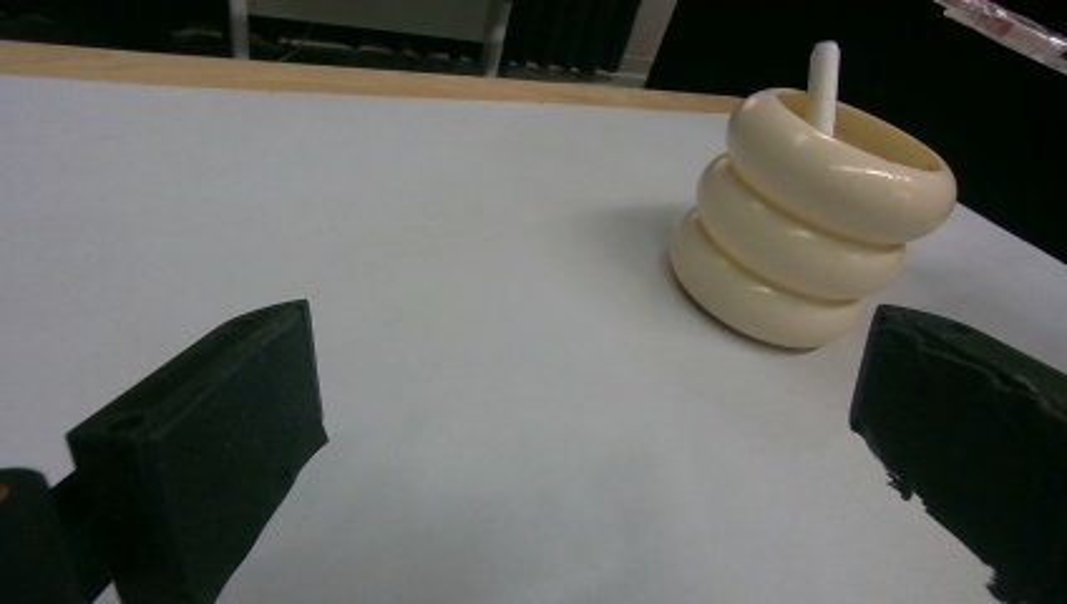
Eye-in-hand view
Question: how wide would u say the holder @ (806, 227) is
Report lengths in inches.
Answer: 5.2 inches.

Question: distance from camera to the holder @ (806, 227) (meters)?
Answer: 0.234 meters.

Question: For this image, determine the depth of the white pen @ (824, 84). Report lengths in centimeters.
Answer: 26.1 centimeters.

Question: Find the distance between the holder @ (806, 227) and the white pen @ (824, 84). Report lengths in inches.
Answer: 3.2 inches.

